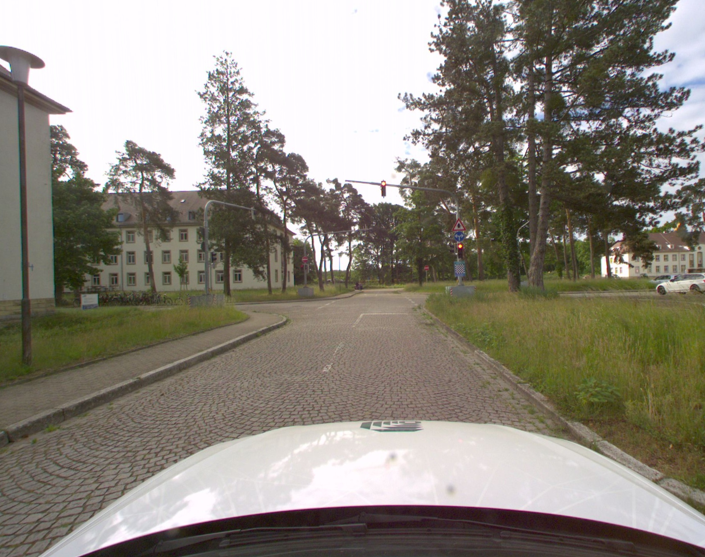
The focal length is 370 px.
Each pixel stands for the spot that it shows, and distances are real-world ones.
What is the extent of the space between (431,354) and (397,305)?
14.7 metres

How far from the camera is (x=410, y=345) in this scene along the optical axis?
28.9 ft

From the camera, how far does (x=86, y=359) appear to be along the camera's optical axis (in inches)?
305

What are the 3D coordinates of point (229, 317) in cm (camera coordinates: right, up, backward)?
(-494, -159, -1571)

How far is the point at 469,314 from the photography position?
1191 cm

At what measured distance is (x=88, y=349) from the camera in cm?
860

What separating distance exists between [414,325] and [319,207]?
101 ft

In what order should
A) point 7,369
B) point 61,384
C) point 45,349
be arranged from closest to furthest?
point 61,384 → point 7,369 → point 45,349

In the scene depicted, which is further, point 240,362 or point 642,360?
point 240,362

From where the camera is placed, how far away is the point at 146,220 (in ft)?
175

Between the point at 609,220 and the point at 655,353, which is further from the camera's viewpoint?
the point at 609,220

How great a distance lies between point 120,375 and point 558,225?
76323 mm

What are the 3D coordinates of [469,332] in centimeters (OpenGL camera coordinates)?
(318, -143, -976)

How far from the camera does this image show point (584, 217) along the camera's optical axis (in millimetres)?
22769

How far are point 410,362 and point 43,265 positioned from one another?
23996 millimetres

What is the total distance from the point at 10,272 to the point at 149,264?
3356 cm

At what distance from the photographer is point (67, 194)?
1361 inches

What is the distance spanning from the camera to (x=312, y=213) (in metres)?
40.1

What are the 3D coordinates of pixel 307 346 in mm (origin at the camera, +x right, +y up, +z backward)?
(-1034, -1625, -9186)

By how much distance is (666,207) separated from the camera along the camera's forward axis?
1758 cm

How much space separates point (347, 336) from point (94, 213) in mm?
33760

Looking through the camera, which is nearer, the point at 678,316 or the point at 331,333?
the point at 678,316

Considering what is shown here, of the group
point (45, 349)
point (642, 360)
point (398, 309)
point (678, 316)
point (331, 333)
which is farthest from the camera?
point (398, 309)
